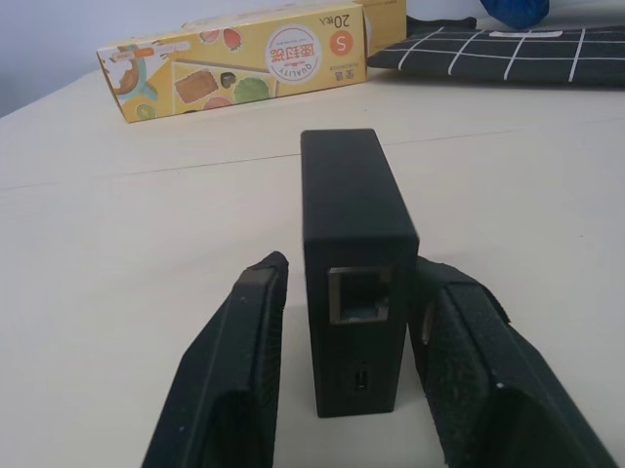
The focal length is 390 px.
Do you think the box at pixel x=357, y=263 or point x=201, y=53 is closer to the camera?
box at pixel x=357, y=263
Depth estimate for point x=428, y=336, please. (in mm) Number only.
84
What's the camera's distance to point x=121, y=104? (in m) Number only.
0.31
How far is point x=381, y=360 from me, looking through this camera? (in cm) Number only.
9
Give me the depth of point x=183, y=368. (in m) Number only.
0.06
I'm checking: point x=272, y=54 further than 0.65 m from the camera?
nope
